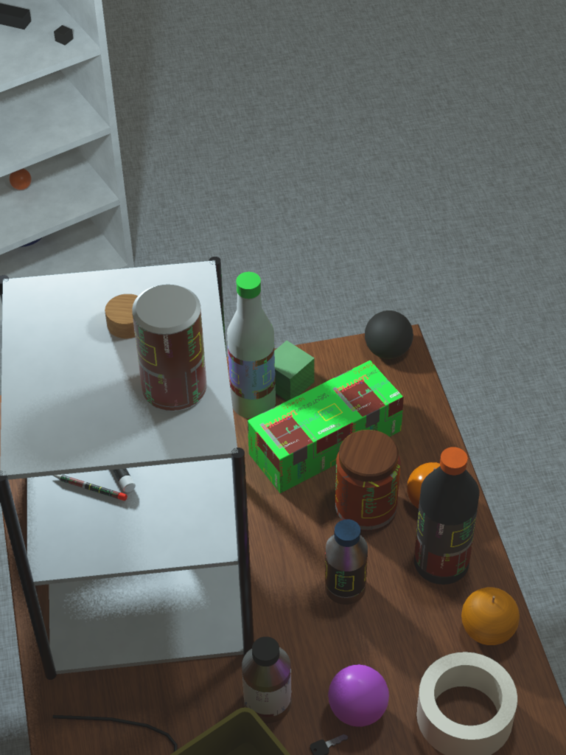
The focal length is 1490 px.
- Tell me how far into the scene the ball at (x=358, y=695) sits, measured from the camera. [feet] Reply in plain English.
- 5.4 feet from the camera.
- Which has the larger distance to the camera, the spot at (x=371, y=496) or the spot at (x=413, y=225)? Reply in plain English.
- That's the spot at (x=413, y=225).
- Please tell me the depth of the jar at (x=368, y=479) as seen from the camera. [feet] Reply in plain English.
- Its depth is about 5.8 feet.
